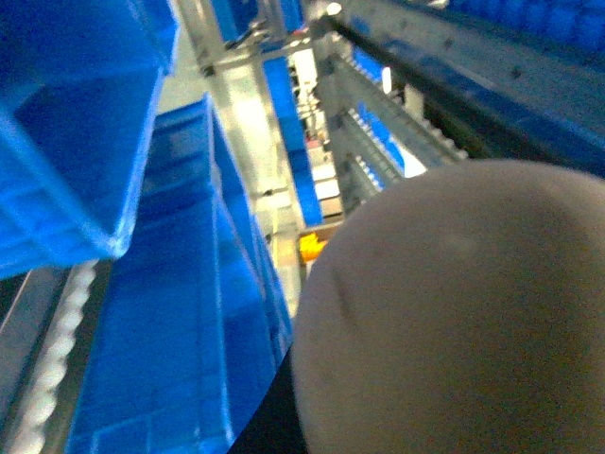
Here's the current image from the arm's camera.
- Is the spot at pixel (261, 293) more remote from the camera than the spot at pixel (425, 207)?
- Yes.
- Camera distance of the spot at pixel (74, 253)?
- Approx. 238 mm.
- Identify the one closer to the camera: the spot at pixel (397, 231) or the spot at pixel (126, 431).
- The spot at pixel (397, 231).
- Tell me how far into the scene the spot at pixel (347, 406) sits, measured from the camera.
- Approx. 70 mm.
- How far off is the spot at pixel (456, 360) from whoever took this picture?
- Approx. 63 mm.
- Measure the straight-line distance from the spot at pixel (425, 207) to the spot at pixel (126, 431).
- Approx. 421 mm.
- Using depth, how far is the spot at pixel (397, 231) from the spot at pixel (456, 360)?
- Approx. 26 mm.
